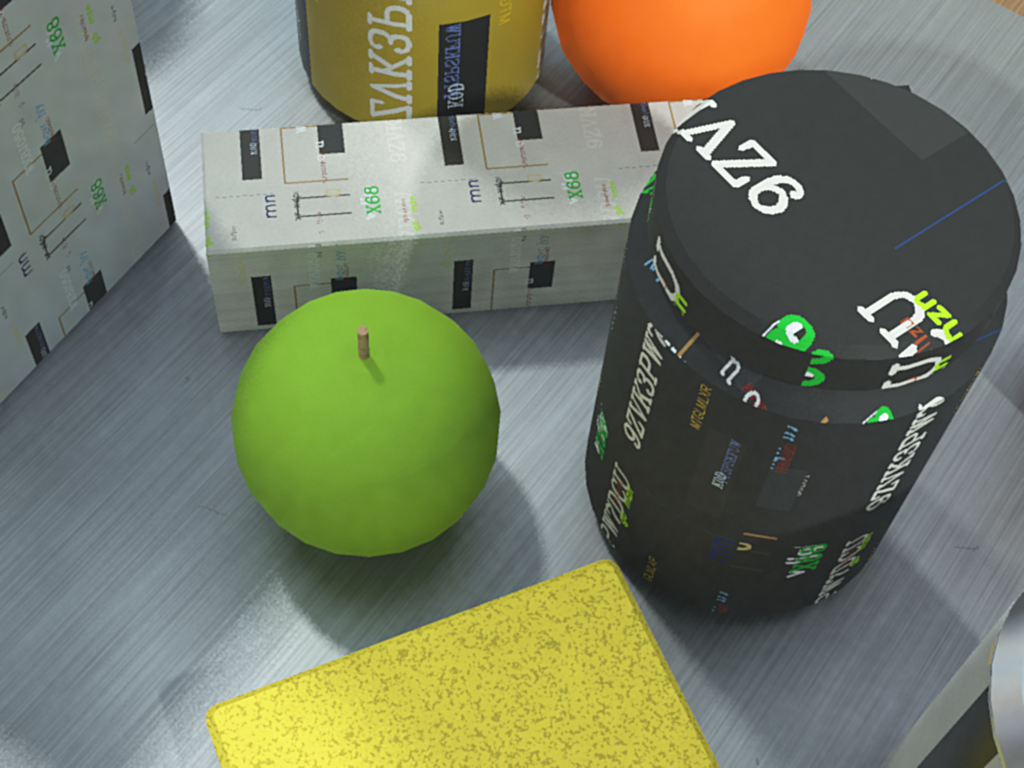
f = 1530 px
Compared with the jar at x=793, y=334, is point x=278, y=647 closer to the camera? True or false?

False.

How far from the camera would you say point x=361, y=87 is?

44.4 centimeters.

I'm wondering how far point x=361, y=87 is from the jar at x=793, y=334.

19.9 centimeters.

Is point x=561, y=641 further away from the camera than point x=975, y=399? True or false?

False.

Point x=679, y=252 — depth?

29.6 centimeters.

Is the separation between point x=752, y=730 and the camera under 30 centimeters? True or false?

False.

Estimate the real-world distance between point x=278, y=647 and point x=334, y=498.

5.0 centimeters.

